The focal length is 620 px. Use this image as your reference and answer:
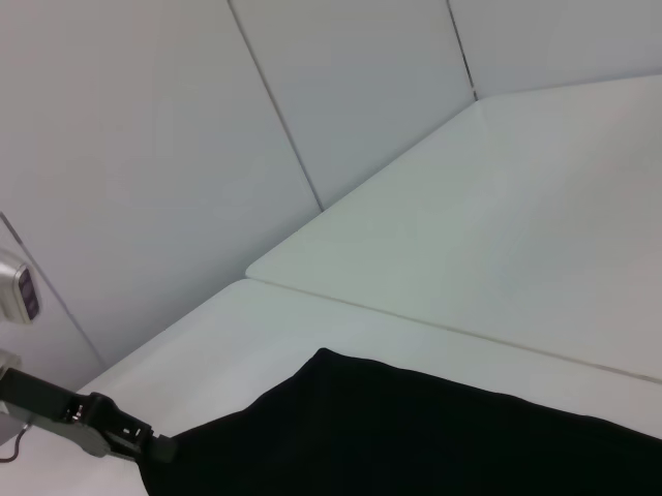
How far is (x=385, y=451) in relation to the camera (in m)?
0.458

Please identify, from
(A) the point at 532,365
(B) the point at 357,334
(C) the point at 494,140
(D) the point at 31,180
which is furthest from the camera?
(C) the point at 494,140

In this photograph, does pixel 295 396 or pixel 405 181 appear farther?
pixel 405 181

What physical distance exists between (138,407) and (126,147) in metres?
0.324

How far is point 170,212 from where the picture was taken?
2.746 ft

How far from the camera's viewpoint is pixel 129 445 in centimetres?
54.6

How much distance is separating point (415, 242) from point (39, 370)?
49.1 centimetres

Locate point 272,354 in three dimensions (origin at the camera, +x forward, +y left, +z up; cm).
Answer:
(65.4, 6.7, -11.0)

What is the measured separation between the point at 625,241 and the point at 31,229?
2.131 ft

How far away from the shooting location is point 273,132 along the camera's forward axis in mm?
898

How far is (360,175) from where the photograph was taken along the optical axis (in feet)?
3.288

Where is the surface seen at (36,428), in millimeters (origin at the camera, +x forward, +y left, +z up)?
(726, 344, -205)

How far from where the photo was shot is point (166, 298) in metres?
0.857

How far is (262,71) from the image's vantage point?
870mm

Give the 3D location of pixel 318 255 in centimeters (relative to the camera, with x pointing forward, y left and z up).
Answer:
(83.2, 2.5, -0.8)

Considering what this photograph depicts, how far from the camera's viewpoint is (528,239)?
0.648m

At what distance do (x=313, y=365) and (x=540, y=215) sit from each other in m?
0.295

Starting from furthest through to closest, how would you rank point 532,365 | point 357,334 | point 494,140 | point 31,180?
point 494,140 > point 31,180 > point 357,334 > point 532,365

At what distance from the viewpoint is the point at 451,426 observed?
45.3 centimetres

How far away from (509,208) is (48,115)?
54.5cm

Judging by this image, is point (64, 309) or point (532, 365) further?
point (64, 309)

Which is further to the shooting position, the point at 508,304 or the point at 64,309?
the point at 64,309

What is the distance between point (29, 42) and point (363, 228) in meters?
0.452
